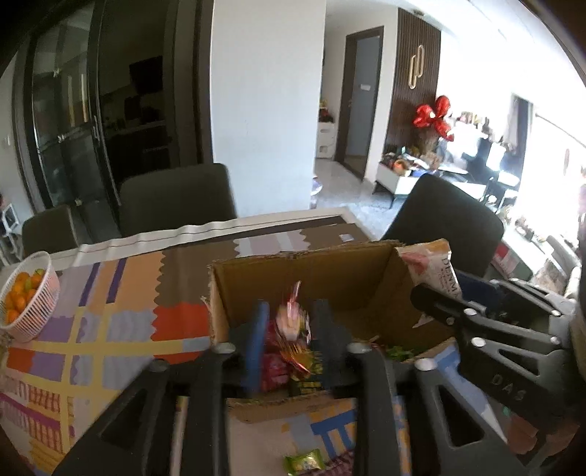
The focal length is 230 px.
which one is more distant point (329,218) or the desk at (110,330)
Point (329,218), it's more distant.
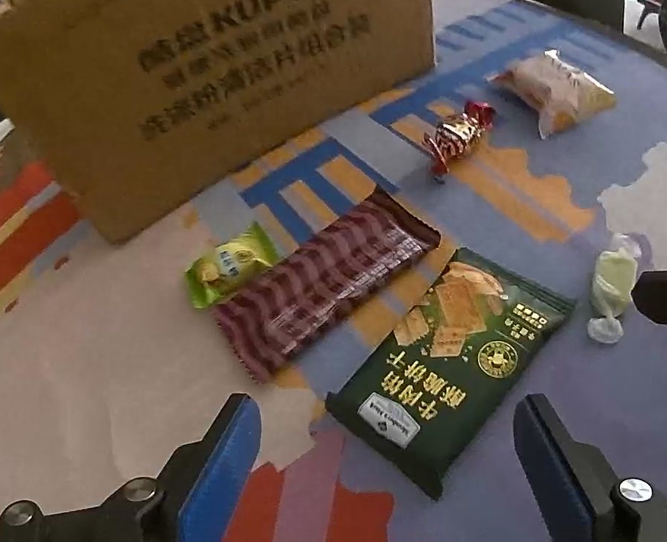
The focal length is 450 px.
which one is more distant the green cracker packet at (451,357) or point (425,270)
Point (425,270), it's more distant.
